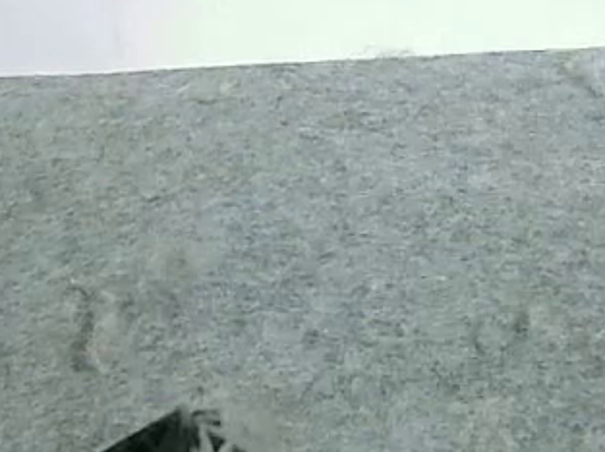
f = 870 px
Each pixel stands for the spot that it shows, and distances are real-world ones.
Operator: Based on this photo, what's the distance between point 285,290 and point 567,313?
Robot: 0.095 m
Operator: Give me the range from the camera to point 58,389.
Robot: 0.274 m
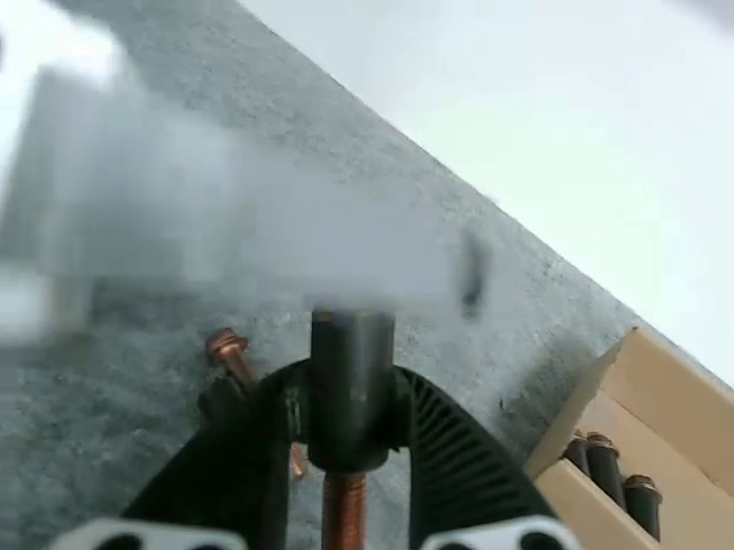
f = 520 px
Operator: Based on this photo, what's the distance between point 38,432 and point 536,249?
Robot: 0.379 m
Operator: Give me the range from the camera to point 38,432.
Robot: 0.183 m
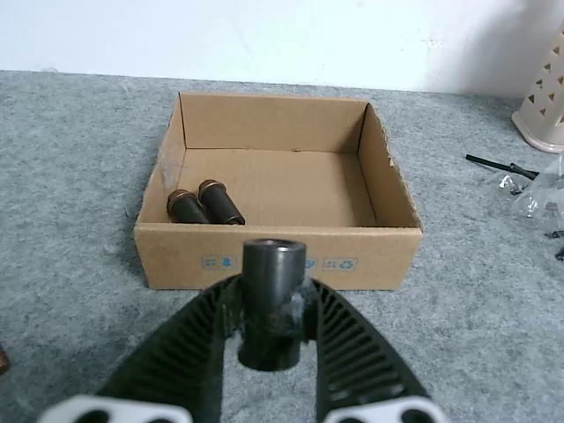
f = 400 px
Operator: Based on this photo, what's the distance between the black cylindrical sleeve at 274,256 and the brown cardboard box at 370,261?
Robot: 0.117 m
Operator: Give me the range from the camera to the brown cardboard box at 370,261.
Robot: 0.223 m
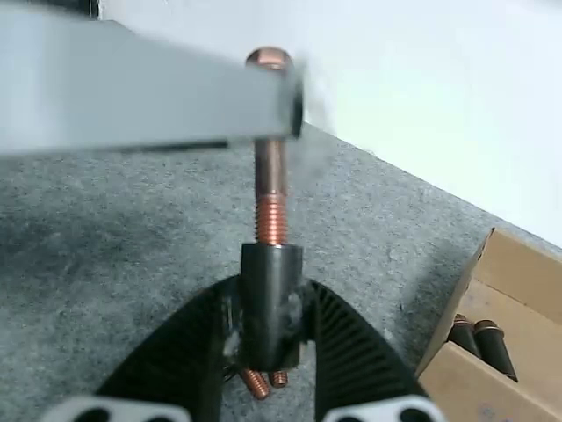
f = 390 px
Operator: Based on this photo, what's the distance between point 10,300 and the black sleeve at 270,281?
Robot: 0.194 m
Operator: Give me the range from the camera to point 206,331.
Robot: 0.096 m
